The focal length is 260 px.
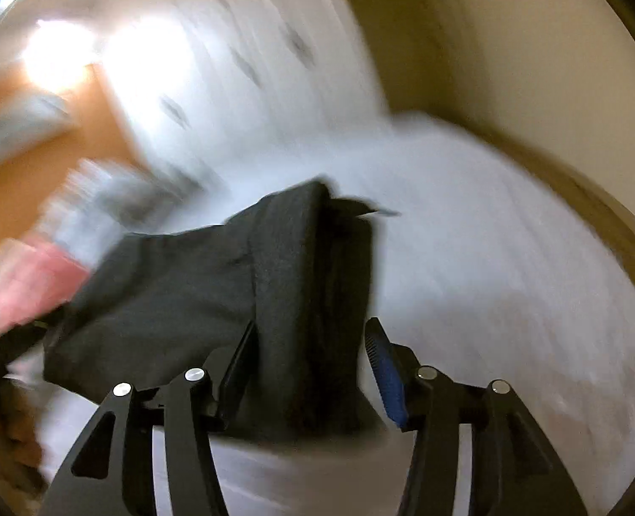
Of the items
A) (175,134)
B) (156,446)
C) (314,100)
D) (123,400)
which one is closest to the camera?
(123,400)

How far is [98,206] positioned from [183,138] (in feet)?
4.22

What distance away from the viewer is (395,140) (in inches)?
45.03

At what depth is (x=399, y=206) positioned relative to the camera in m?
0.62

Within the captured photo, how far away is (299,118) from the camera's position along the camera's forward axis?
190.0cm

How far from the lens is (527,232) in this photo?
38.9 cm

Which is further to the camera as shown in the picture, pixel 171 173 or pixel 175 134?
pixel 175 134

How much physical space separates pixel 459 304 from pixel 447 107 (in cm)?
391.7

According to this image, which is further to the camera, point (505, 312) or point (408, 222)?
point (408, 222)

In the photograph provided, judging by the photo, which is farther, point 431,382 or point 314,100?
point 314,100

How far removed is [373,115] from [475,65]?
5.069 ft

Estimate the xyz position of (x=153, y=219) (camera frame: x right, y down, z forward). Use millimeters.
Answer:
(-846, -196, 1147)

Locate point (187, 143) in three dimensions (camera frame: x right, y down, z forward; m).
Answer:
(-1.240, -1.096, 2.093)

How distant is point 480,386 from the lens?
0.770ft

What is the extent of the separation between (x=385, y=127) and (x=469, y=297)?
1.91 meters

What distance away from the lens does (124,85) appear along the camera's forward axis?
1.64 meters

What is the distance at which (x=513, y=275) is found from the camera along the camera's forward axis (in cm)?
33.4

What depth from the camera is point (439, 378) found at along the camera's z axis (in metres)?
0.07

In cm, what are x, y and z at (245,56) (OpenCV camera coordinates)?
(-57.2, -162.4, 157.6)

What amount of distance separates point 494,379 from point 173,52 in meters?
2.78

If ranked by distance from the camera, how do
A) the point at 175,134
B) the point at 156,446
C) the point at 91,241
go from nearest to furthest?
the point at 156,446 → the point at 91,241 → the point at 175,134

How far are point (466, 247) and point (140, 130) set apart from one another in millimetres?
2866

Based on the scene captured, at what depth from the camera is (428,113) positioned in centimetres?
338.6
